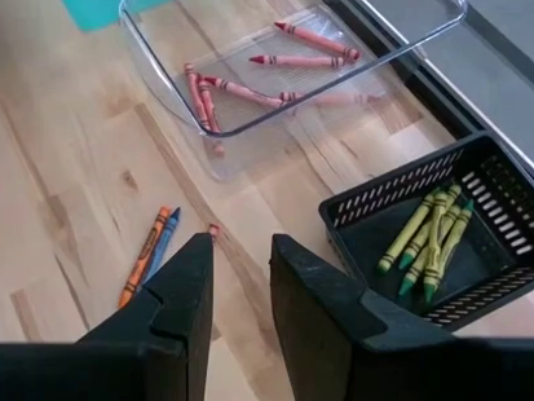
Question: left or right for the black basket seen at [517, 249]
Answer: right

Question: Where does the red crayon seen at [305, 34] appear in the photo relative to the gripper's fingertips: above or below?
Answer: above

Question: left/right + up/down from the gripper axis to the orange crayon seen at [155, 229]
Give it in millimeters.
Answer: left by 54 mm and down by 100 mm

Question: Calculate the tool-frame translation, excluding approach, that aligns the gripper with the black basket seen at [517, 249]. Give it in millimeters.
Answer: right by 232 mm and down by 105 mm

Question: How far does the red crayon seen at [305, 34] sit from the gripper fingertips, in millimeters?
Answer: 372 mm

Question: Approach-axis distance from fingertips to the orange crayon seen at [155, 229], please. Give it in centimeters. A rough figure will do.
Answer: 22 cm

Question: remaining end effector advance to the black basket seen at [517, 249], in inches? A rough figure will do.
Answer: 8 in

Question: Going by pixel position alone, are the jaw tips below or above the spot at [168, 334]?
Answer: above

